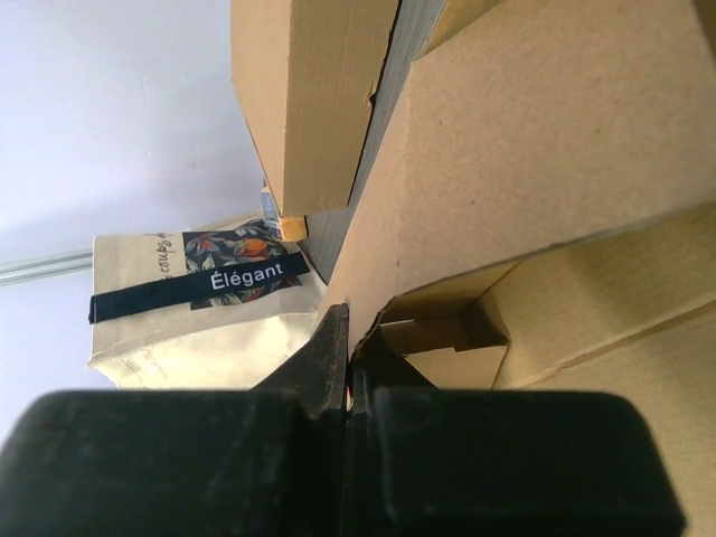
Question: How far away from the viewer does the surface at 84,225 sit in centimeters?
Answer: 76.7 cm

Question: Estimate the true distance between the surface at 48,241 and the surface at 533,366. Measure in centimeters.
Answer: 85.7 cm

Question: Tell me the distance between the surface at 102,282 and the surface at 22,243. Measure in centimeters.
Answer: 38.7 cm

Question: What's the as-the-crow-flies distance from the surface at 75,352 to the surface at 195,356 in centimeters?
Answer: 41.3 cm

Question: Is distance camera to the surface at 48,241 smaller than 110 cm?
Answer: Yes

